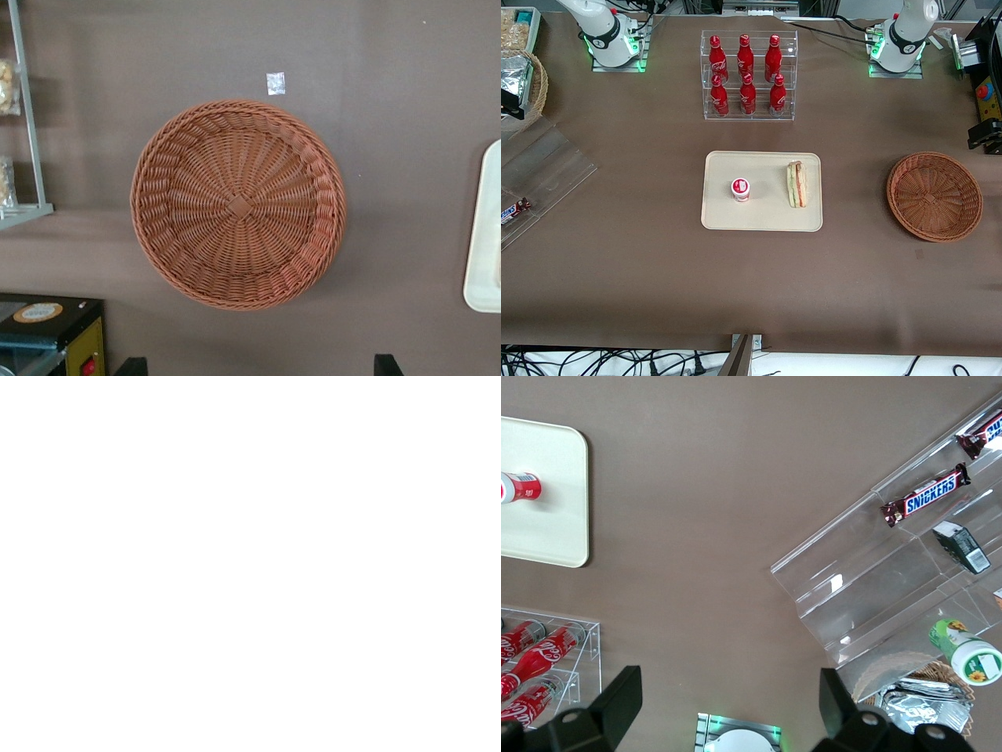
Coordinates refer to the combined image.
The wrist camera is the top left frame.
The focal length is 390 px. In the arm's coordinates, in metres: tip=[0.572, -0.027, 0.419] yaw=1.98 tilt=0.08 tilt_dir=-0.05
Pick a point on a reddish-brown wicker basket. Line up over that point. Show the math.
Reddish-brown wicker basket: pixel (237, 203)
Where the gripper would land: (286, 192)
Error right in the picture ≈ -0.072 m
Error up in the picture ≈ -0.017 m
Picture right, in the arm's axes = (cos(yaw), sin(yaw)) = (cos(1.98), sin(1.98)) = (-0.398, 0.917)
Picture up, in the arm's axes = (-sin(yaw), cos(yaw)) = (-0.917, -0.398)
Move = error right * picture right + error up * picture up = -0.072 * (-0.398, 0.917) + (-0.017) * (-0.917, -0.398) = (0.044, -0.059) m
Goal = tip + move = (0.572, -0.027) + (0.044, -0.059) = (0.616, -0.086) m
Length of the move = sqrt(0.044^2 + (-0.059)^2) = 0.074 m
Already lined up (within 0.02 m)? 0.074 >= 0.02, so no
